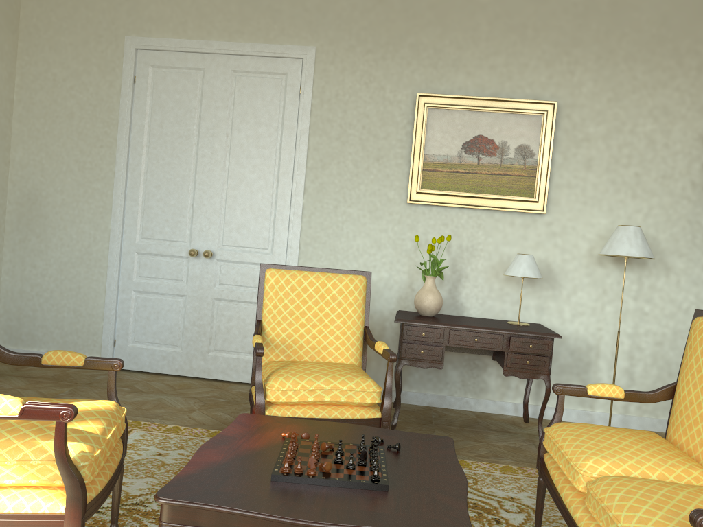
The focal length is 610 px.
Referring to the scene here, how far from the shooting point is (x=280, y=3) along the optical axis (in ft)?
16.3

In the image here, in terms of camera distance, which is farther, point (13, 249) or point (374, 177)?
point (13, 249)

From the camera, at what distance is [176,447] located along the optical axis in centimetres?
346

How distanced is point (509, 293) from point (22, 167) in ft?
13.9

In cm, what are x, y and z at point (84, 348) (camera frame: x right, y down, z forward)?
(-229, 72, 520)

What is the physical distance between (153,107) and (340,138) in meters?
1.61

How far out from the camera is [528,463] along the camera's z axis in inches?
146

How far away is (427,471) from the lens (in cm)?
205

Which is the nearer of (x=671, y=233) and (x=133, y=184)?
(x=671, y=233)

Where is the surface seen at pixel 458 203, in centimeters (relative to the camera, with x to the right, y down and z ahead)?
(85, -48, 485)

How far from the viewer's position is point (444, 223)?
4882mm

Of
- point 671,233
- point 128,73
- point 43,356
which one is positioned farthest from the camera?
point 128,73

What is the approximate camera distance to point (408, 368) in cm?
493

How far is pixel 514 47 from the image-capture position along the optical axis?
15.8ft

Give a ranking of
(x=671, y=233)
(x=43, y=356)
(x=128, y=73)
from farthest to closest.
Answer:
(x=128, y=73) > (x=671, y=233) > (x=43, y=356)

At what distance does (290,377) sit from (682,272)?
336 cm

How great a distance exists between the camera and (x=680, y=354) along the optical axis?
472 centimetres

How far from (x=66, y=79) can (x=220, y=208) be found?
1.73 meters

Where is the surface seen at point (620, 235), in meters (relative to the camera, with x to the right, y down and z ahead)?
(1.93, -0.20, 4.37)

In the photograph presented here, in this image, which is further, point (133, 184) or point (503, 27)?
point (133, 184)

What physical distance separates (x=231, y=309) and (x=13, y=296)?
193 cm

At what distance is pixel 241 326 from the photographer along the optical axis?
16.7ft

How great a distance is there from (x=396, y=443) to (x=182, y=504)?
2.79 feet
